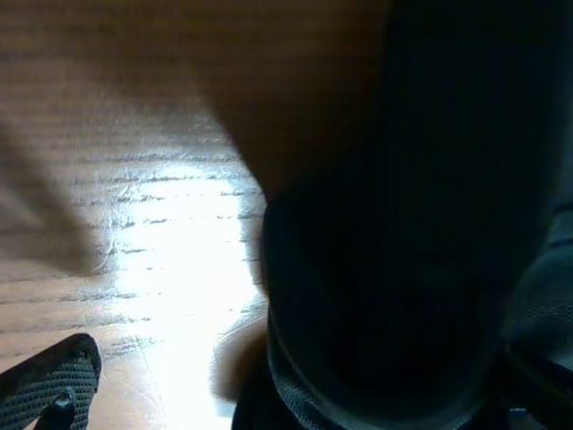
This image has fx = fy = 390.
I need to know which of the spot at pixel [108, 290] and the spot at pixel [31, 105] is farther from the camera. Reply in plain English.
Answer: In terms of distance to the camera, between the spot at pixel [108, 290] and the spot at pixel [31, 105] the larger belongs to the spot at pixel [108, 290].
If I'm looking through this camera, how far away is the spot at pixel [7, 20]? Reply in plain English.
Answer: From the viewpoint of this photo, the spot at pixel [7, 20] is 7.8 cm away.
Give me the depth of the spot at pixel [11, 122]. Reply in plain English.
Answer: The depth of the spot at pixel [11, 122] is 8.7 cm.
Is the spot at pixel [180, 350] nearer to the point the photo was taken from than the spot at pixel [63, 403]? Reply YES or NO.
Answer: NO
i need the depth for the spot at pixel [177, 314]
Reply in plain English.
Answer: The distance between the lens and the spot at pixel [177, 314] is 12.3 cm.
